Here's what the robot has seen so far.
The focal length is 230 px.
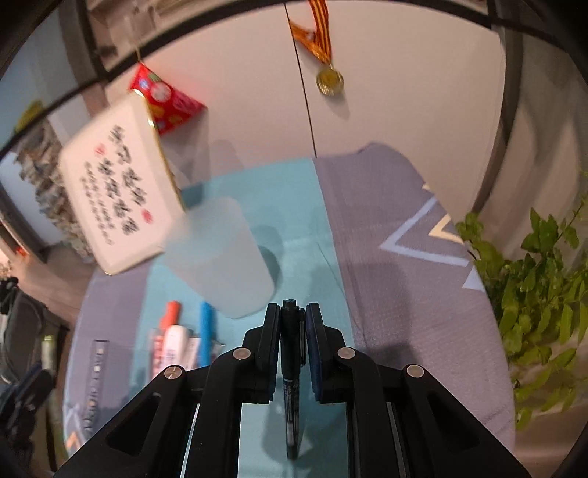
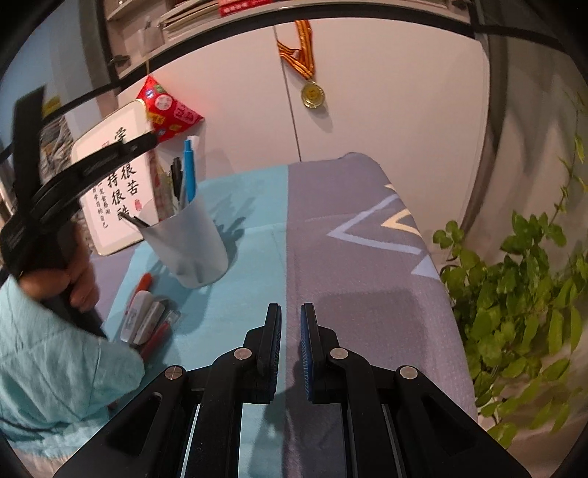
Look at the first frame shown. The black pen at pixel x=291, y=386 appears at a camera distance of 12 centimetres.
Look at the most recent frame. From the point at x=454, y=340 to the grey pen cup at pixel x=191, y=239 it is 25 centimetres.
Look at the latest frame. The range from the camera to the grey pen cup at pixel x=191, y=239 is 20 centimetres.
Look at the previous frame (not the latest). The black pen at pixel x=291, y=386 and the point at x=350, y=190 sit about 26 centimetres from each other.
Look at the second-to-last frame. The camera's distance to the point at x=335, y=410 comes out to 15 centimetres.
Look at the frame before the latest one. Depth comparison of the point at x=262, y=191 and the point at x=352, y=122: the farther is the point at x=352, y=122.
